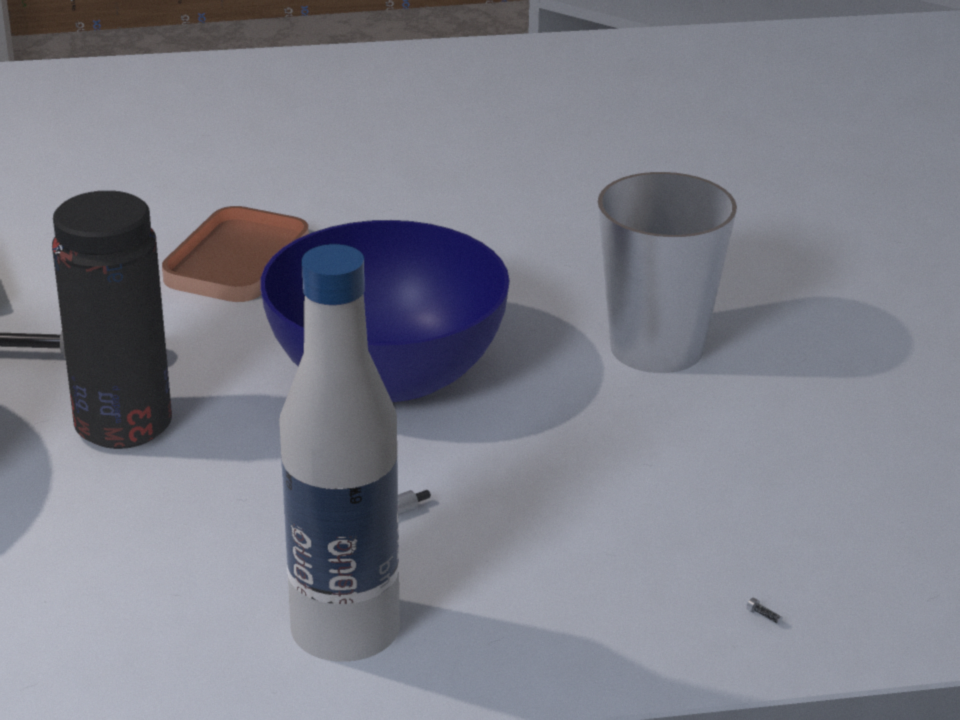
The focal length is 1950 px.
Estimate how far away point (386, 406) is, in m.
0.986
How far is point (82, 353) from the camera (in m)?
1.170
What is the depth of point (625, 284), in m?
1.256
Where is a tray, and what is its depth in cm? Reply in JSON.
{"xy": [230, 253], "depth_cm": 141.3}
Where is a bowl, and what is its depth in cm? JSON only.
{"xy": [402, 299], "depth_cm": 132.5}
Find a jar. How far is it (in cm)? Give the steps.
Location: (112, 318)
Endpoints: (99, 191), (122, 448)
Span in pixels = sqrt((122 - 99)^2 + (448 - 191)^2) = 258 px
Real span: about 16.0 cm
Distance = focal length * real span / span in pixels = 1950 * 16.0 / 258 = 120.9 cm
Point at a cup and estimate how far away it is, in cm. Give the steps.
Location: (662, 268)
Endpoints: (667, 172), (667, 372)
Span in pixels = 372 - 172 = 200 px
Real span: about 13.3 cm
Distance = focal length * real span / span in pixels = 1950 * 13.3 / 200 = 129.7 cm
